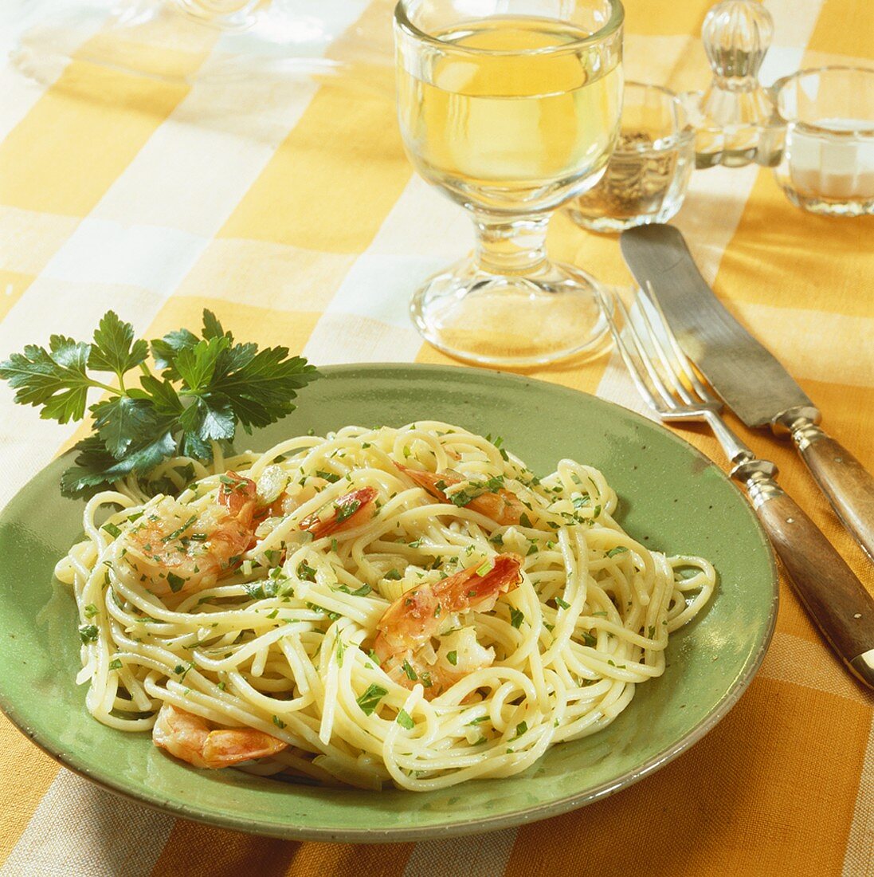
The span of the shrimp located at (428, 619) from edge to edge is 3.0 cm.
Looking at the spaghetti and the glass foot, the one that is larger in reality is the spaghetti.
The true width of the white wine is 8.0 cm.
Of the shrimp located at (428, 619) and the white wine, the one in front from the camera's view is the shrimp.
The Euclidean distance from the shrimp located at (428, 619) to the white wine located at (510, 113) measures 21.9 cm.
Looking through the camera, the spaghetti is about 55.0 cm away.
